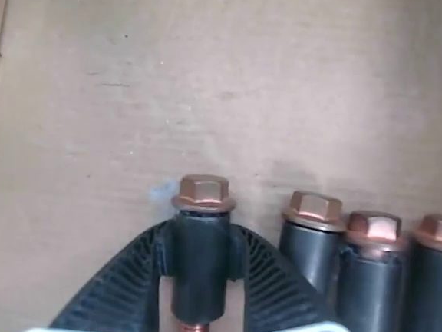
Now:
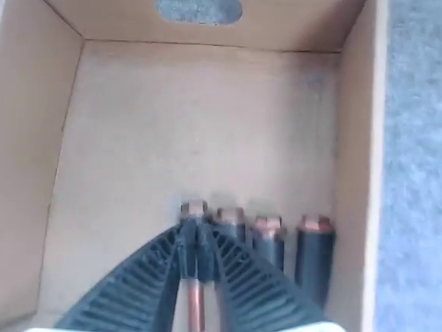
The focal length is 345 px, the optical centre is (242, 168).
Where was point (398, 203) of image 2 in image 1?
out of view
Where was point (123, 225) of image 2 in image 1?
[82, 224]
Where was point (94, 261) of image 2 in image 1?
[38, 283]
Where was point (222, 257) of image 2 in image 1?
on the gripper
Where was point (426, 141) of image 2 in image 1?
out of view
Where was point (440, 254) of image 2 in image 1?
out of view
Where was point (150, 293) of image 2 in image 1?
on the gripper
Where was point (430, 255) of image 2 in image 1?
out of view
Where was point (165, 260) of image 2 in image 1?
on the gripper
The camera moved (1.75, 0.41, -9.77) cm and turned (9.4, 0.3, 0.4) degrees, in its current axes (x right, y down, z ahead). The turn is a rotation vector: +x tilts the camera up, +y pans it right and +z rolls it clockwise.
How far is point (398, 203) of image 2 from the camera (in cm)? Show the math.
Same point in image 1: out of view, so can't triangulate
Depth by eye: about 19.4 cm
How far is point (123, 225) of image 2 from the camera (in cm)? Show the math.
Same point in image 1: (82, 224)
Lens distortion: small
With the camera's turn undone = (82, 224) rotated by (-9.4, -0.3, -0.4) degrees = (74, 286)
Disparity in y = 286 - 225 = 61 px
Pixels from centre = 286 - 168 = 118 px
Depth = (focal length * move down - pixels from centre * move ahead) / disparity = (345 * 0.41 - 118 * (-9.77)) / 61 = (141.45 - (-1152.86)) / 61 = 1294.31 / 61 = 21.2 cm
